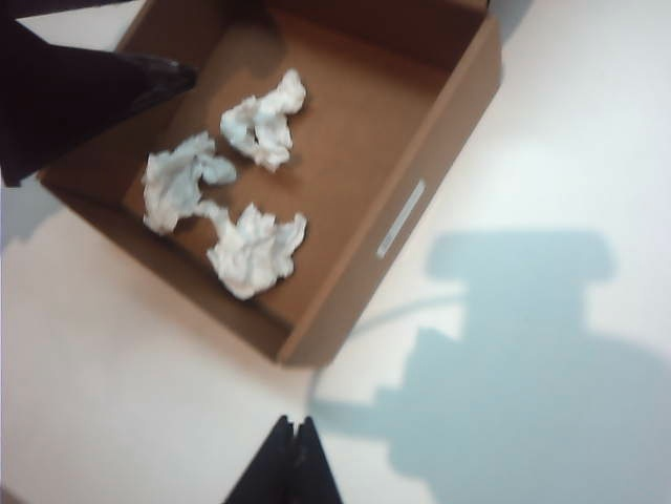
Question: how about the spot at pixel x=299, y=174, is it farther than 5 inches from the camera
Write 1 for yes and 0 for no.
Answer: 1

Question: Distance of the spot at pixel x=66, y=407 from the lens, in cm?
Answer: 31.8 centimetres

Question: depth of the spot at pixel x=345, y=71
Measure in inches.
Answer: 11.7 inches

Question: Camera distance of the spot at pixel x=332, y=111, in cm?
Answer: 29.4 centimetres

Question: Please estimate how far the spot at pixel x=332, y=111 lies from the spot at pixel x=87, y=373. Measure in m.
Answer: 0.235 metres

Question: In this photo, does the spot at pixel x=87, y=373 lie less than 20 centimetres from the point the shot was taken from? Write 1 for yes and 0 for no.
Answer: 0

